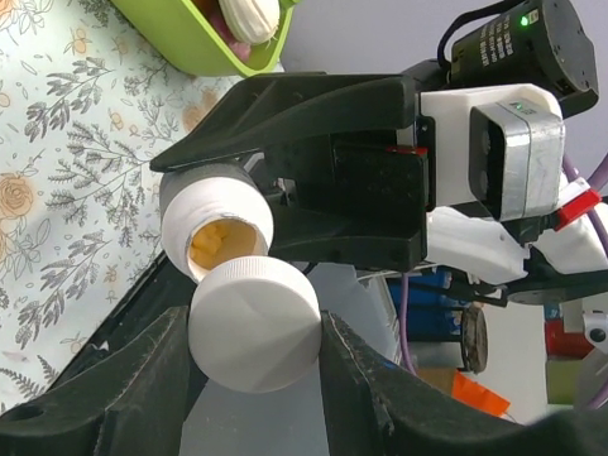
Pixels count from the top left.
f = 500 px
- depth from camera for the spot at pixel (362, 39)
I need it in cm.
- 68 cm.
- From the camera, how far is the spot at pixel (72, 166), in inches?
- It's 14 in away.
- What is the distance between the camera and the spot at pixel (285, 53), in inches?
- 28 in from the camera.
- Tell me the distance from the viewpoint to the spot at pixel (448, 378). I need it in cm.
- The camera is 233 cm from the spot at pixel (448, 378).
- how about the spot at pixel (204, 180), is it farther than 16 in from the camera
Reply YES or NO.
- NO
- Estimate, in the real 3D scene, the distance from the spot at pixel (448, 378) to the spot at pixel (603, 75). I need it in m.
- My estimate is 1.95 m.
